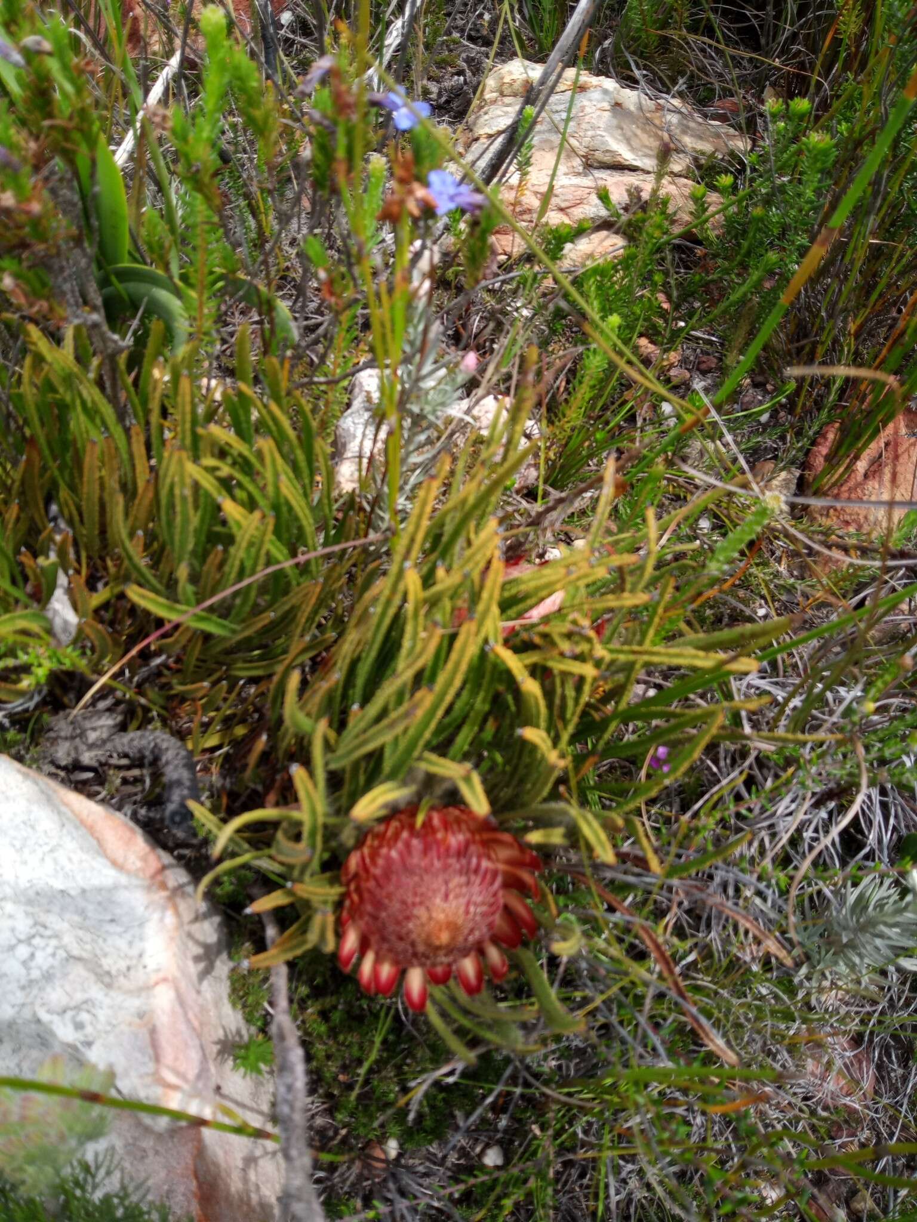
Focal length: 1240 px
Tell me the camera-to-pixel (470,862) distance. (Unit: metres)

0.389

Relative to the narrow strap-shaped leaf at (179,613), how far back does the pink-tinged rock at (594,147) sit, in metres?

0.268

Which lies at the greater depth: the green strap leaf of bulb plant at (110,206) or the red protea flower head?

green strap leaf of bulb plant

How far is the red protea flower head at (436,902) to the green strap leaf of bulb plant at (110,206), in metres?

0.273

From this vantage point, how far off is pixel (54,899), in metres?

0.413

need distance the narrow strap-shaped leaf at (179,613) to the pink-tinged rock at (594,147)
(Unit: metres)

0.410

